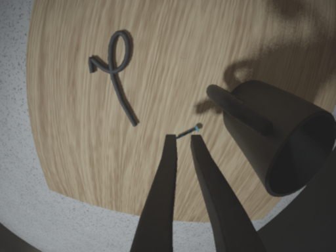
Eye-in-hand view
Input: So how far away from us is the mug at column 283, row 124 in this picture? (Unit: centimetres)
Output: about 6.9 centimetres
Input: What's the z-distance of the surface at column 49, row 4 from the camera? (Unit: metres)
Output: about 0.097 metres
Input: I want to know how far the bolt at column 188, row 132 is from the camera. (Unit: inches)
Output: about 6.1 inches
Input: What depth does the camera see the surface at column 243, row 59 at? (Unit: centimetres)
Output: about 12.8 centimetres
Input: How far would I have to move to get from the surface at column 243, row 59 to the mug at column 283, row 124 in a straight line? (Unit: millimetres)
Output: about 86 millimetres
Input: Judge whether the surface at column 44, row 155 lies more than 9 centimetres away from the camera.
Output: yes
